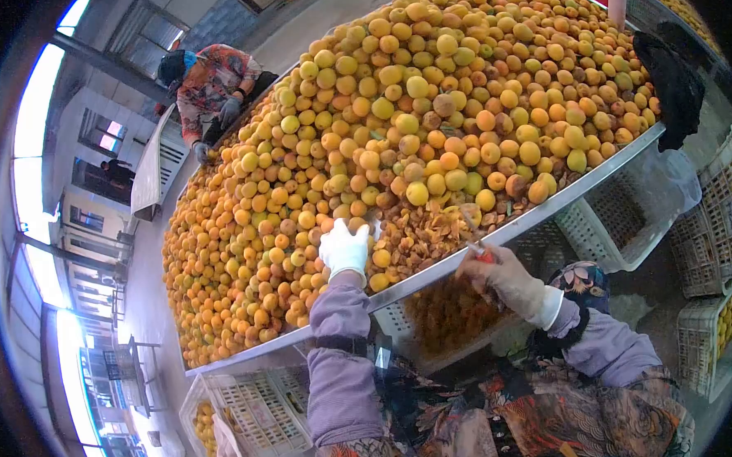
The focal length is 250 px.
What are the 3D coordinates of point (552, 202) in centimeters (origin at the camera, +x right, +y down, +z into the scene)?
(31.0, -4.7, 33.9)

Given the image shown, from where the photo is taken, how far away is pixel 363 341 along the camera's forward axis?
34.2 cm

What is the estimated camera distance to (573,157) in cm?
32.0

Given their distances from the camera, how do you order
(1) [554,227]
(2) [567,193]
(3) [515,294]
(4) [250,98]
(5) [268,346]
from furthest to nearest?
(4) [250,98], (1) [554,227], (5) [268,346], (2) [567,193], (3) [515,294]

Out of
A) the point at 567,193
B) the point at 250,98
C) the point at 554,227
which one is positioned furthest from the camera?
the point at 250,98

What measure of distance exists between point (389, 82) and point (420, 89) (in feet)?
0.224

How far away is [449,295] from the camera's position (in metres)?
0.653

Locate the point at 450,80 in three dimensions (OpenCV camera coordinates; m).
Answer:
(0.165, -0.302, 0.429)

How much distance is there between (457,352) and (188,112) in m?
1.548

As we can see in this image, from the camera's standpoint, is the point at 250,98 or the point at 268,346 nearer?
the point at 268,346

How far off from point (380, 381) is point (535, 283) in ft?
0.890

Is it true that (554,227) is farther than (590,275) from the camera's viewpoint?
Yes

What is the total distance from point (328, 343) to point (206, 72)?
136.8 centimetres

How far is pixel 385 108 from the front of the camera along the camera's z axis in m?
0.479

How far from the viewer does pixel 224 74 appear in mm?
964

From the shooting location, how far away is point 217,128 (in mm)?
1110

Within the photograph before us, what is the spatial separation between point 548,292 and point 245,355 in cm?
71.2

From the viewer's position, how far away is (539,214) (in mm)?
344

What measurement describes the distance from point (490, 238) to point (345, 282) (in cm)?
24.2

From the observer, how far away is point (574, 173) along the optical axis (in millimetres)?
328

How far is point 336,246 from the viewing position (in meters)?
0.452

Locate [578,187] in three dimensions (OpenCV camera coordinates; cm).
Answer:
(36.0, -7.4, 31.4)
